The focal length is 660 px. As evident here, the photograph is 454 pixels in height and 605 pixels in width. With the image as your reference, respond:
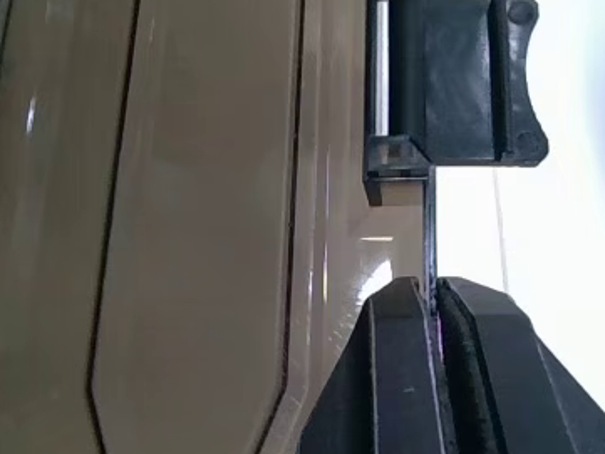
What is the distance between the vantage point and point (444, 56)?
108mm

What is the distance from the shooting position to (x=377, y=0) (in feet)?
0.365

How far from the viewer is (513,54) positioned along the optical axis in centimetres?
10.5

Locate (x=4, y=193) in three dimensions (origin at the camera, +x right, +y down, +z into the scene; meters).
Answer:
(-0.064, -0.007, 0.146)

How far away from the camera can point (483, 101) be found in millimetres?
104

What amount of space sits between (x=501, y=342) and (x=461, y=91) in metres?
0.049

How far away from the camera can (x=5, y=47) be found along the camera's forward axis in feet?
0.507

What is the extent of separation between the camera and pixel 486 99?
0.104 m

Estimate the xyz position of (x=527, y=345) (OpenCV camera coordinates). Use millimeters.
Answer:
(24, 13, 70)

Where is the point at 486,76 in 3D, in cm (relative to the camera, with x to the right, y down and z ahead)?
(3.0, -2.4, 10.6)

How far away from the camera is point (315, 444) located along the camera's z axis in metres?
0.064

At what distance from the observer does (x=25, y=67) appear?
0.511ft

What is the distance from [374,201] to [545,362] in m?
0.050

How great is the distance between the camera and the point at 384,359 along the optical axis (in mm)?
71
